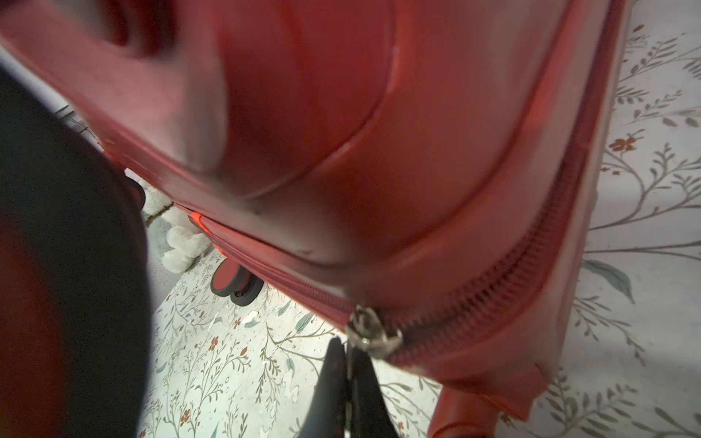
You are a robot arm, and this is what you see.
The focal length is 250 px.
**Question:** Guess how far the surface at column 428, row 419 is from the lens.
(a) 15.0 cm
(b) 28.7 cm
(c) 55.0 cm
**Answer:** a

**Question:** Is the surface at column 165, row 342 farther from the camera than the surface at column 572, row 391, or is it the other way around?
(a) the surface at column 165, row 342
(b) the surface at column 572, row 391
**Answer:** a

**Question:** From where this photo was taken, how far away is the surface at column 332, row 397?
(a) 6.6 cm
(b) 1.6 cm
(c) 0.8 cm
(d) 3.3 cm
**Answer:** a

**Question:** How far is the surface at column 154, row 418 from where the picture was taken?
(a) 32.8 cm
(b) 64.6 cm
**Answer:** a

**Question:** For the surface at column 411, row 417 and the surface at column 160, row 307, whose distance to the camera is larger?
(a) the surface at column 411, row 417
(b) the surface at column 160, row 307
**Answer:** b

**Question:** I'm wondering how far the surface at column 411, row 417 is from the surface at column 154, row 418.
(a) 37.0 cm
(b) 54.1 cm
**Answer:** a

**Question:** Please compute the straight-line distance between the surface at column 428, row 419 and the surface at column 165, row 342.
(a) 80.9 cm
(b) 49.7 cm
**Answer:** b

